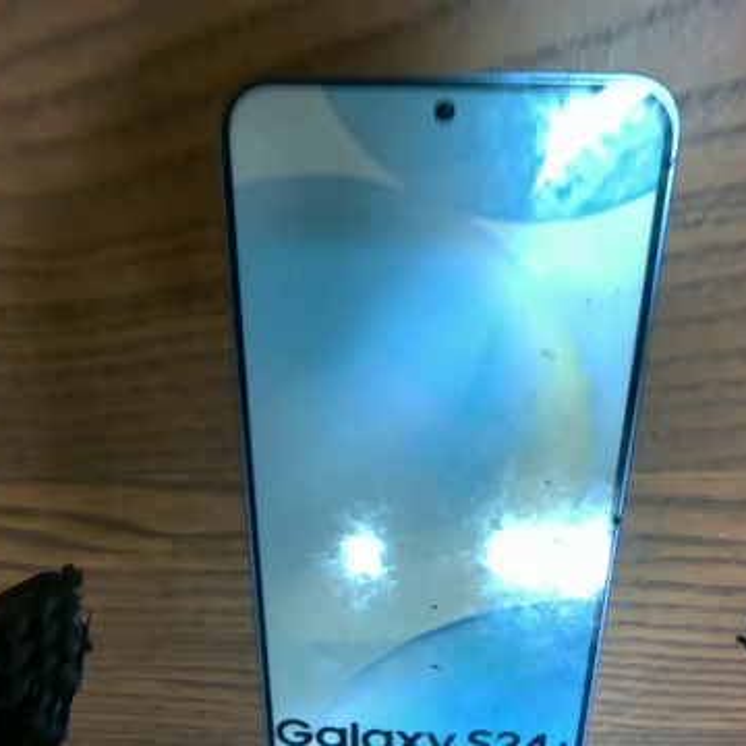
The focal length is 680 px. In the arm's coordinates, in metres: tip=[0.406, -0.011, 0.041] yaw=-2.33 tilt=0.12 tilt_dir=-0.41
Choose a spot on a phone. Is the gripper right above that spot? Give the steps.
Phone: pixel (436, 374)
Where the gripper would land: (409, 481)
Error right in the image ≈ 0.003 m
Error up in the image ≈ 0.023 m
Image right, in the arm's axes = (cos(yaw), sin(yaw)) = (cos(-2.33), sin(-2.33)) = (-0.688, -0.725)
Image up, in the arm's axes = (-sin(yaw), cos(yaw)) = (0.725, -0.688)
Move = error right × image right + error up × image up = 0.003 × (-0.688, -0.725) + 0.023 × (0.725, -0.688) = (0.015, -0.018) m
Target = tip + move = (0.406, -0.011) + (0.015, -0.018) = (0.421, -0.029) m
Length of the move = √(0.015² + (-0.018)²) = 0.023 m
Lined up (within 0.02 m)? 0.023 ≥ 0.02, so no
